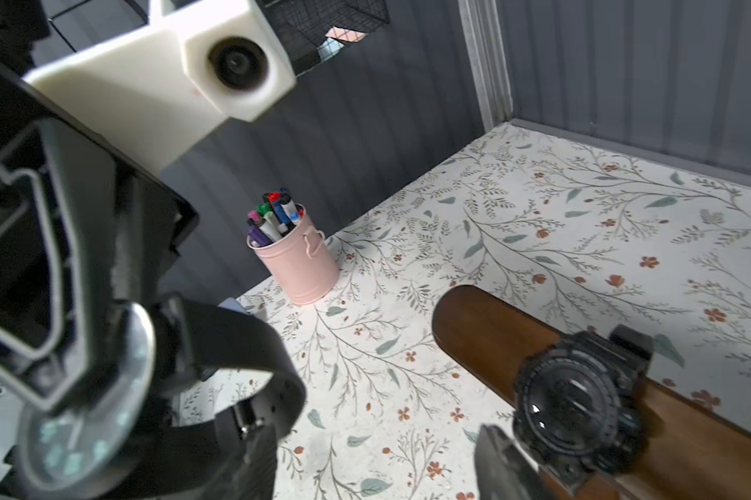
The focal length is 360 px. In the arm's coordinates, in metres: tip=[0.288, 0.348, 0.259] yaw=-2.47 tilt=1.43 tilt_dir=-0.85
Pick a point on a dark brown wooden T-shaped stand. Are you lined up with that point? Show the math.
Dark brown wooden T-shaped stand: pixel (481, 325)
Spot straight below the gripper: below the picture
Error right in the picture: about 0.033 m
Error up in the picture: about 0.109 m
Picture right, in the arm's axes = (cos(yaw), sin(yaw)) = (cos(-2.47), sin(-2.47)) = (-0.783, -0.622)
Picture up, in the arm's axes = (-sin(yaw), cos(yaw)) = (0.622, -0.783)
Move = error right * picture right + error up * picture up = 0.033 * (-0.783, -0.622) + 0.109 * (0.622, -0.783) = (0.042, -0.106) m
Goal = tip + move = (0.288, 0.348) + (0.042, -0.106) = (0.330, 0.242) m
Length of the move = sqrt(0.042^2 + (-0.106)^2) = 0.114 m
Lined up (within 0.02 m)? 0.114 >= 0.02, so no
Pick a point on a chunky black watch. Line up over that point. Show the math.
Chunky black watch: pixel (577, 409)
Spot straight below the gripper: below the picture
Error right in the picture: about 0.064 m
Error up in the picture: about 0.046 m
Picture right, in the arm's axes = (cos(yaw), sin(yaw)) = (cos(-2.47), sin(-2.47)) = (-0.783, -0.622)
Picture up, in the arm's axes = (-sin(yaw), cos(yaw)) = (0.622, -0.783)
Move = error right * picture right + error up * picture up = 0.064 * (-0.783, -0.622) + 0.046 * (0.622, -0.783) = (-0.022, -0.076) m
Goal = tip + move = (0.288, 0.348) + (-0.022, -0.076) = (0.266, 0.272) m
Length of the move = sqrt((-0.022)^2 + (-0.076)^2) = 0.079 m
Lined up before moving (within 0.02 m)? 0.079 >= 0.02, so no
